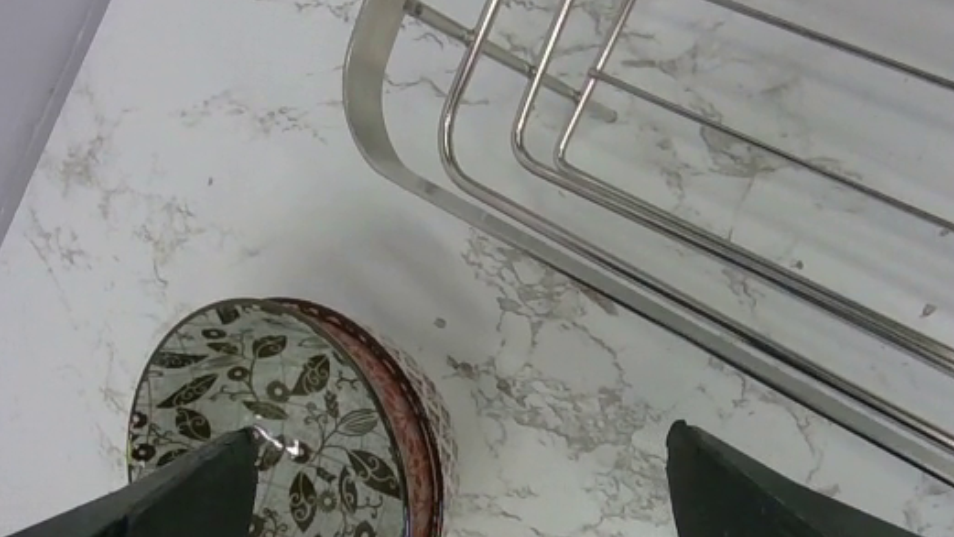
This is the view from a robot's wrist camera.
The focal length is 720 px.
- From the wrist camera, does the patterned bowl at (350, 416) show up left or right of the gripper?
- Left.
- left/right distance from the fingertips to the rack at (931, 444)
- Right 13.6 centimetres.
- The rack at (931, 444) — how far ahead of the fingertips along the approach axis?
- 3.0 centimetres.
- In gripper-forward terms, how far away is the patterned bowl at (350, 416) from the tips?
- 6.8 centimetres.
